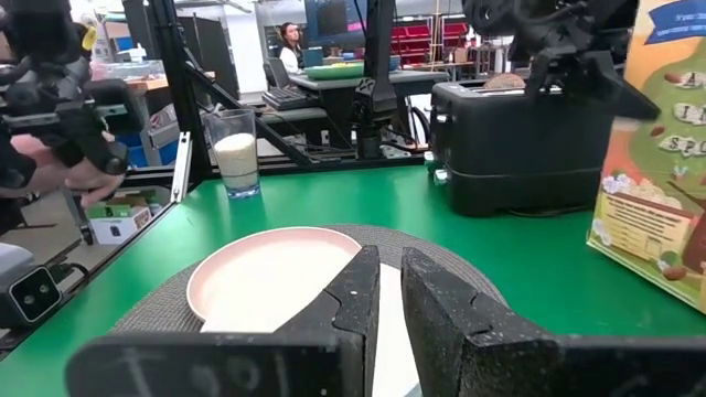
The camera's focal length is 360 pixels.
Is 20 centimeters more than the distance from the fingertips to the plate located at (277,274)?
No
